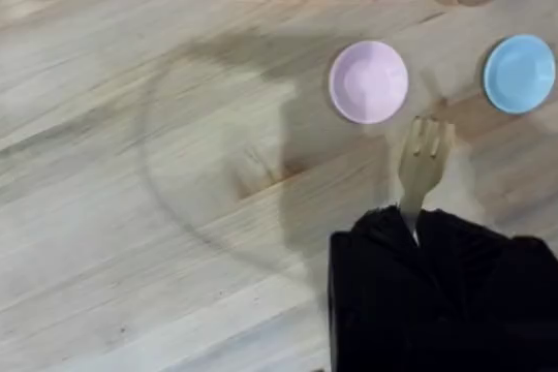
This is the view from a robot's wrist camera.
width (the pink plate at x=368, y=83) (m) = 0.080
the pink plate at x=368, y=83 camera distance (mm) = 377
